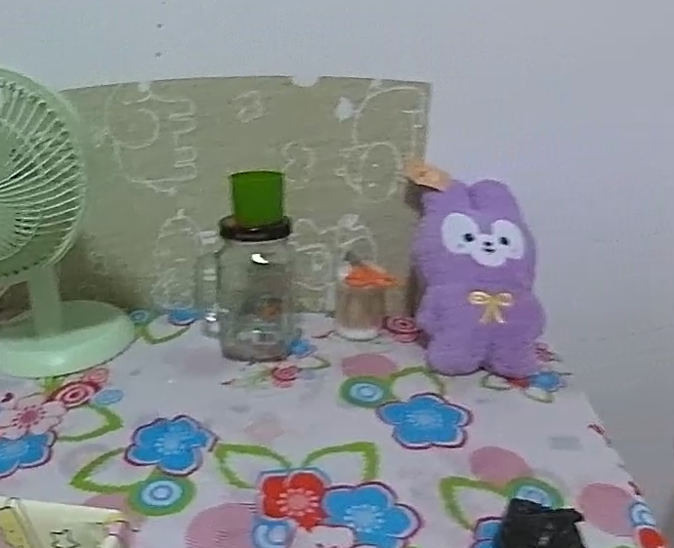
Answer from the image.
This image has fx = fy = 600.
closest to lens, the point at (287, 269) or the point at (644, 470) ... The point at (287, 269)
proximity winner the point at (424, 431) vs the point at (339, 94) ... The point at (424, 431)
the point at (145, 173) distance from lens ... 69.1 cm
depth of the point at (496, 30) ... 64.3 cm
the point at (367, 396) camera depth ... 55.1 cm
